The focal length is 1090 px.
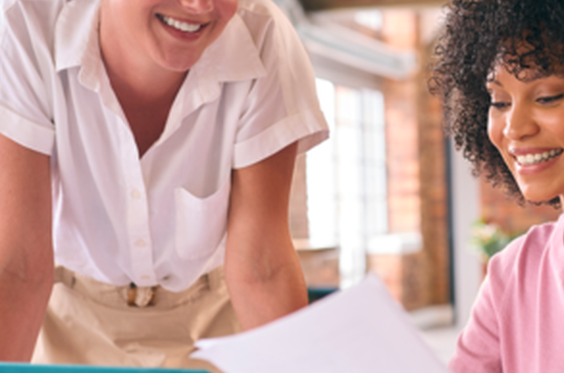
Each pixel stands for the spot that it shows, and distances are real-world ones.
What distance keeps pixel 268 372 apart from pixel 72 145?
104cm

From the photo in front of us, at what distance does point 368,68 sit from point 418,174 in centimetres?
134

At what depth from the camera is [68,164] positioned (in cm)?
158

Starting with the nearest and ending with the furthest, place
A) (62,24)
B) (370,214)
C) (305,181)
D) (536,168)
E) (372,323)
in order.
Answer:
(372,323)
(536,168)
(62,24)
(305,181)
(370,214)

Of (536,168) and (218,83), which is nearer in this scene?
(536,168)

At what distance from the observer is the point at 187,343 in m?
1.70

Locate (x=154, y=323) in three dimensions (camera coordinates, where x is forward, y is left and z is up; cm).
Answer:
(168, 19, -21)

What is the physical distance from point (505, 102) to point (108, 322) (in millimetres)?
698

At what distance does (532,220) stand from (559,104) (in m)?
6.38

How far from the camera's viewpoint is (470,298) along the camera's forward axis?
32.0 feet

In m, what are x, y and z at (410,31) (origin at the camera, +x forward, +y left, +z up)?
(10.68, -1.26, 1.52)

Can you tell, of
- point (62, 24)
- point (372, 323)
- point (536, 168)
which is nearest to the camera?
point (372, 323)

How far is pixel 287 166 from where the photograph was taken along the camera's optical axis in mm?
1559

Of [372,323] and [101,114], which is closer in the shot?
[372,323]

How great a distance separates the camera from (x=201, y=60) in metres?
1.55

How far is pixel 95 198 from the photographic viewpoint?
163 cm

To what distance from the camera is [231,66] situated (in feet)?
5.10

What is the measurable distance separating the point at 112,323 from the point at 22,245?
0.31 m

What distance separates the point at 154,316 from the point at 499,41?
0.67 meters

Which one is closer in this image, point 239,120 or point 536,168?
point 536,168

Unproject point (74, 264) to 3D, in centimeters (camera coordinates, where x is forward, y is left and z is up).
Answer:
(166, 30, -11)

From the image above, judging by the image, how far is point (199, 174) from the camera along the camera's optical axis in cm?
159

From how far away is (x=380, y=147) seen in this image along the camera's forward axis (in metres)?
10.8
